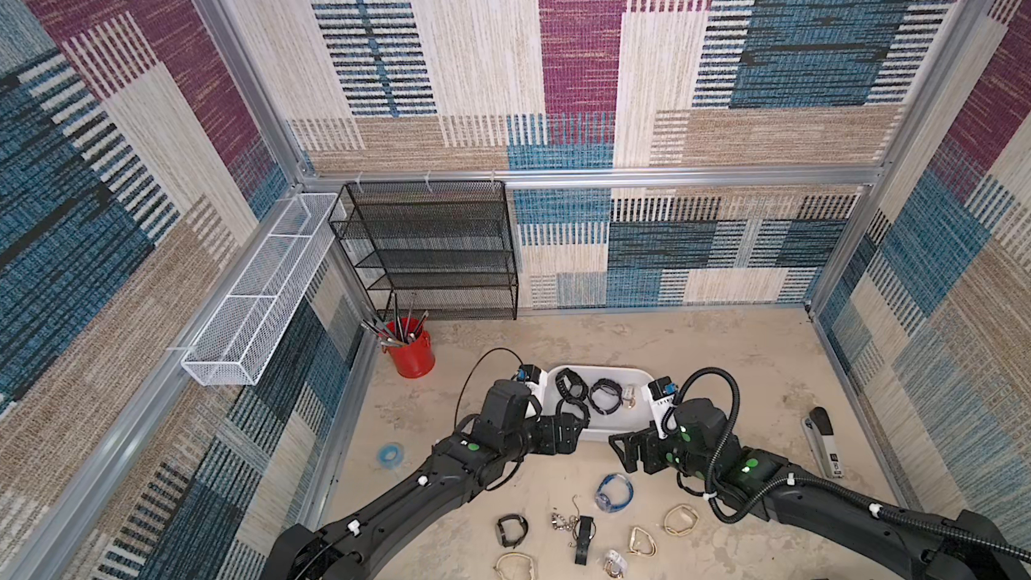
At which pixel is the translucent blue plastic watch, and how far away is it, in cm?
(615, 493), 92.0 cm
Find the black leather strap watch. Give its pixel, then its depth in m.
(586, 529), 0.877 m
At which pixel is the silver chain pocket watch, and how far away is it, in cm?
(558, 522), 87.7 cm
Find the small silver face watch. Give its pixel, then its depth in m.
(615, 567), 0.792 m
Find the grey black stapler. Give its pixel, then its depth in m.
(818, 425), 0.965 m
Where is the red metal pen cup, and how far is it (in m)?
(414, 358), 1.102 m
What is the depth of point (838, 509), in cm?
51.7
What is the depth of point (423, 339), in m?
1.045
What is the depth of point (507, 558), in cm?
83.7
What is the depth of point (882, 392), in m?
1.014
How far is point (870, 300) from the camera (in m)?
1.046
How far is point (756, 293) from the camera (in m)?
1.248
